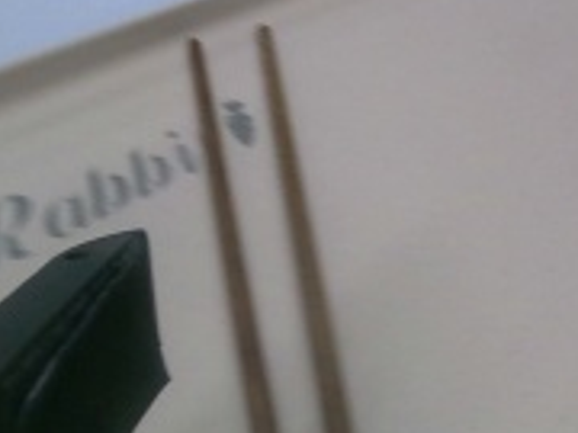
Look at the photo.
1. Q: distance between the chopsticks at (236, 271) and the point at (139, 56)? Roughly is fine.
around 89 mm
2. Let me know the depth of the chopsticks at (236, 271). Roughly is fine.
around 188 mm
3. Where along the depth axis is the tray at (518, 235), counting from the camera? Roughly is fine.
around 206 mm
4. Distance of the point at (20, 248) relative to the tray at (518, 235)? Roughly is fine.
around 139 mm
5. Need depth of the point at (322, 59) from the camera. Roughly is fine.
around 246 mm
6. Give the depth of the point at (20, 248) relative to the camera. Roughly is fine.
around 188 mm
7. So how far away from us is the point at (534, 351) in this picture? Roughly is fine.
around 181 mm
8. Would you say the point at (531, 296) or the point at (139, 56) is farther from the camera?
the point at (139, 56)
